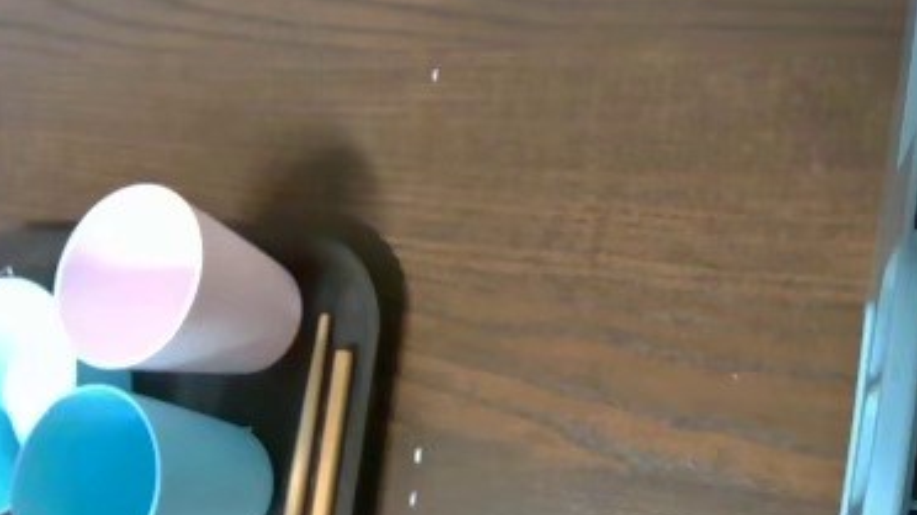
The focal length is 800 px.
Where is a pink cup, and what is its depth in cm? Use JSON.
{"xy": [151, 326], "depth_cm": 33.6}
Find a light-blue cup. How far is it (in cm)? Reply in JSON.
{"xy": [191, 479], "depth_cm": 31.9}
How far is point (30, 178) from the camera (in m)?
0.481
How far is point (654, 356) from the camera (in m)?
0.334
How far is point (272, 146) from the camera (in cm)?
42.3
